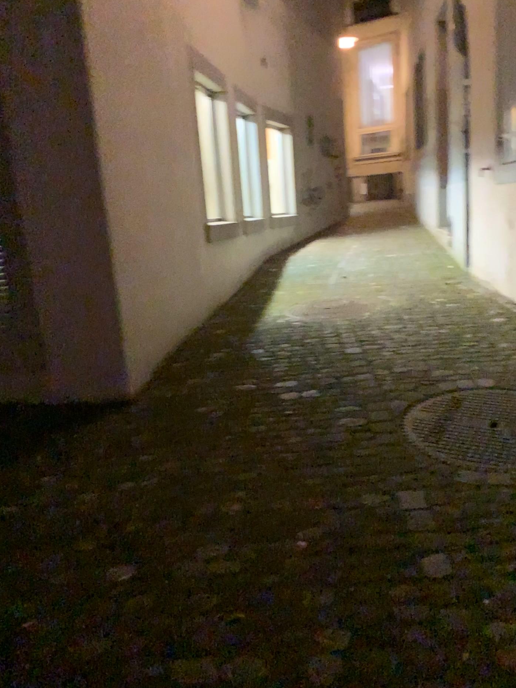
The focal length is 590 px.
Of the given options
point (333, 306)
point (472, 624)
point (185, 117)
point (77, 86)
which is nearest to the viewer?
point (472, 624)

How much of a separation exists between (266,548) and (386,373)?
1470 mm

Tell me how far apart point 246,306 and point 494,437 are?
2.78m

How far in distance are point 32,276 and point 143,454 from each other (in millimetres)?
1296

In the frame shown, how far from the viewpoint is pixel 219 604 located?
166 centimetres

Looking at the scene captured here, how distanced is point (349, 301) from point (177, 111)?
1.90m

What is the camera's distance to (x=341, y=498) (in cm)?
208

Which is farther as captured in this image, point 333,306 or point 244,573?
point 333,306

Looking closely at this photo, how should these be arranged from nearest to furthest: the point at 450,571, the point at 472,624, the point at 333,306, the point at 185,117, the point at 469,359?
the point at 472,624
the point at 450,571
the point at 469,359
the point at 185,117
the point at 333,306

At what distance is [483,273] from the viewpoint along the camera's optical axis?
15.4 ft

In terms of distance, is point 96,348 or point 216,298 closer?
point 96,348

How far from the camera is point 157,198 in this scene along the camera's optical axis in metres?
3.68

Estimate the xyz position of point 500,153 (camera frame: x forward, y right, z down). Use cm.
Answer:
(409, 169, -133)

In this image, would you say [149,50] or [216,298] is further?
[216,298]

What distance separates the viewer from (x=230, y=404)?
2.97 metres

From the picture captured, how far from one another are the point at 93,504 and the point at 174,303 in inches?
75.8

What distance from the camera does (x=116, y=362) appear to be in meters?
3.13

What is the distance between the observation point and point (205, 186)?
4748 mm

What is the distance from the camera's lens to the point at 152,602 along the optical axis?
66.7 inches

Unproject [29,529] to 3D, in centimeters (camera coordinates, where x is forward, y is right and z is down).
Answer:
(216, -83, 67)

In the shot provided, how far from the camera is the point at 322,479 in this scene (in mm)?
2214

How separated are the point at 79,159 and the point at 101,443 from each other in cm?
141

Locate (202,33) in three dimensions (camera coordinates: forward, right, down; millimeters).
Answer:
(4787, -455, -2536)
